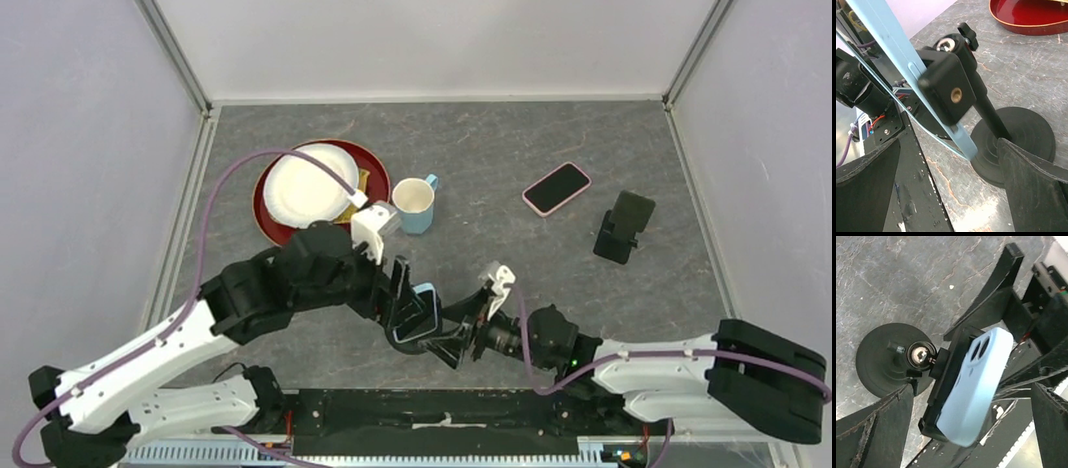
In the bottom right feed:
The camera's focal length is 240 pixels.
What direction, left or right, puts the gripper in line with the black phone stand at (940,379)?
Left
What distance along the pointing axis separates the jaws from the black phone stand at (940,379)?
0.031 metres
